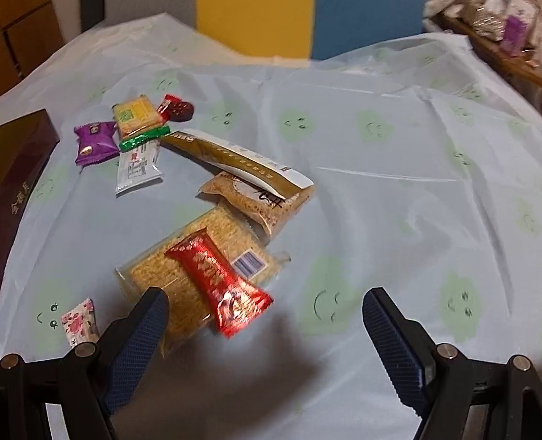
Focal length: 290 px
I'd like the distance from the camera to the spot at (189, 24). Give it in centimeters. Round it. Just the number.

78

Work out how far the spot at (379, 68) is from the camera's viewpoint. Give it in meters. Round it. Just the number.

0.73

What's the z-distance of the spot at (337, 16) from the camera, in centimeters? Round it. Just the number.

73

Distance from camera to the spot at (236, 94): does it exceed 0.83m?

No

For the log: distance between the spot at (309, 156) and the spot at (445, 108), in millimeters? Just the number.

273

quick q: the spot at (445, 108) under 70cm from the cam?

Yes

